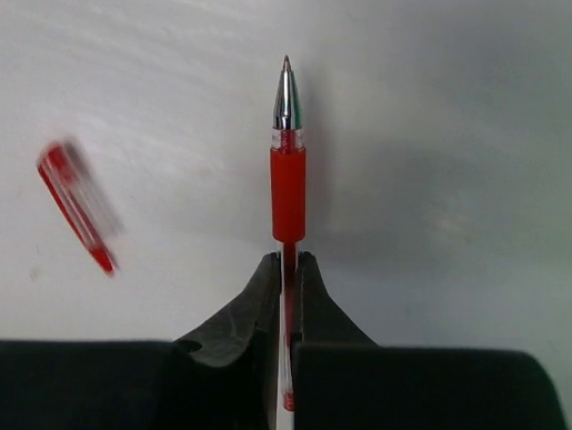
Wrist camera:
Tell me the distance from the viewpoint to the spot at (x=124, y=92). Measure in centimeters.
13.7 centimeters
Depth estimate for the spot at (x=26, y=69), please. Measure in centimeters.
13.6 centimeters
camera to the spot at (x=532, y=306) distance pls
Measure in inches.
6.4 inches
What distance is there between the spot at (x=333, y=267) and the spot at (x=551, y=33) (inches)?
4.0 inches
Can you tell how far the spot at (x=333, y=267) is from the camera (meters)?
0.162 meters
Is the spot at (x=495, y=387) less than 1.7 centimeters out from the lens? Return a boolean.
False
